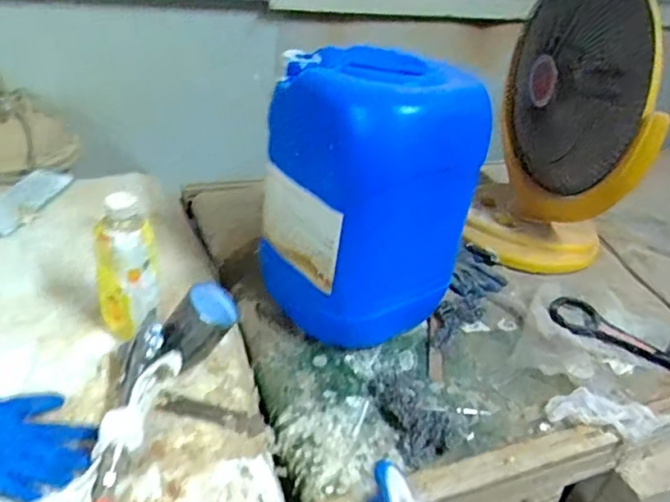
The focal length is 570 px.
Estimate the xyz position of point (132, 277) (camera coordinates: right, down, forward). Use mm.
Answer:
(-291, 38, 818)

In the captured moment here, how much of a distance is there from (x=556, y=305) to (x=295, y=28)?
3.521 ft

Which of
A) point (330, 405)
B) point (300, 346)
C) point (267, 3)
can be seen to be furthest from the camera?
point (267, 3)

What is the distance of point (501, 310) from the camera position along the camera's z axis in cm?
109.4

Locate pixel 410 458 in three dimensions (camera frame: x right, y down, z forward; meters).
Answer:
(0.099, 0.273, 0.747)

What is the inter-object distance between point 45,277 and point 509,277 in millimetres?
862

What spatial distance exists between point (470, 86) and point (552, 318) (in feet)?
1.574

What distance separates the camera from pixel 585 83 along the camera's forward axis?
1024mm

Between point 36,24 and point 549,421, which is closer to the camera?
point 549,421

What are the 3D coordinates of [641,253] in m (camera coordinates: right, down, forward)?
(0.725, 0.007, 1.344)

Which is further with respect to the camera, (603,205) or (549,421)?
(603,205)

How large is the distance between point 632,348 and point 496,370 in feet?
0.950

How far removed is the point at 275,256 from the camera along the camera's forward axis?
0.936 metres

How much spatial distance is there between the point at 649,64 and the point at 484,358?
0.547 metres

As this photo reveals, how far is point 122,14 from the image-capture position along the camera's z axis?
168.5cm

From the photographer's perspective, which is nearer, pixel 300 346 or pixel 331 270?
pixel 331 270

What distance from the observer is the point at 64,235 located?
1091 mm

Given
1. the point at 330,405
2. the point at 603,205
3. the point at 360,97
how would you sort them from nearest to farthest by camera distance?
the point at 360,97
the point at 330,405
the point at 603,205

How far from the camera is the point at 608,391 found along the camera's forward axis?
0.916 metres

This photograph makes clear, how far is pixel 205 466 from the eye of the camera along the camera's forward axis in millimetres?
705

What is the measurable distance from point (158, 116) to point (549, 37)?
1248 millimetres

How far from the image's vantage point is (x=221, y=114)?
185.0 cm

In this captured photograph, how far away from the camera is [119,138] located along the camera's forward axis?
1875 millimetres
